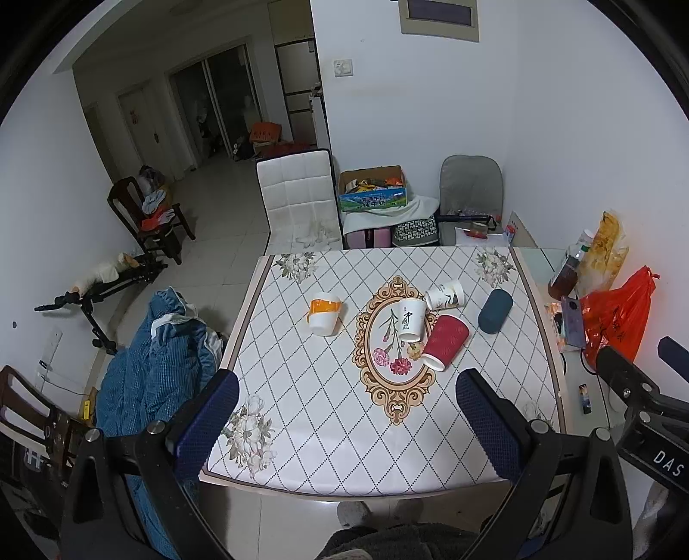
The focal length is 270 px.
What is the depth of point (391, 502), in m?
0.921
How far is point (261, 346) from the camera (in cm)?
67.7
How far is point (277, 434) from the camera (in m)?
0.522
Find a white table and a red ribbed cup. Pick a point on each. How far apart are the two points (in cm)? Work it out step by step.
White table: at (327, 435), depth ≈ 51.3 cm
Red ribbed cup: at (445, 341), depth ≈ 55.7 cm
Offset across the image ≈ 32.8 cm
Depth offset = 55.7 - 51.3 = 4.4 cm
Distance = sqrt(offset across the image^2 + depth offset^2) = sqrt(32.8^2 + 4.4^2) = 33.1 cm
